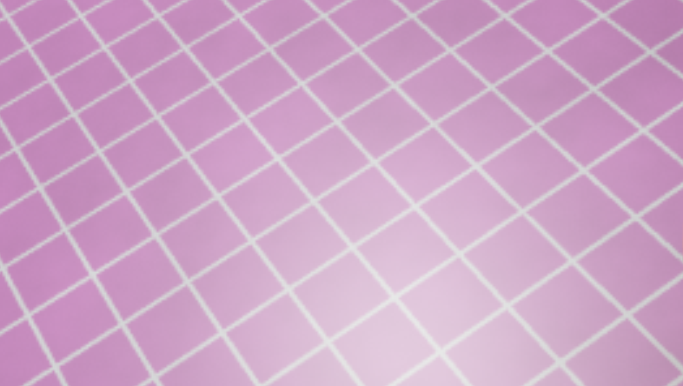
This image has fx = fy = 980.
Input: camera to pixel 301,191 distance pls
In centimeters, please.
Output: approx. 39.7 cm
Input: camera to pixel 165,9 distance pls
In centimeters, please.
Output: approx. 48.5 cm
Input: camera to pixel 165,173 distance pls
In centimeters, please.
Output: approx. 42.0 cm
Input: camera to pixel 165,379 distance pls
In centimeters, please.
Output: approx. 35.7 cm
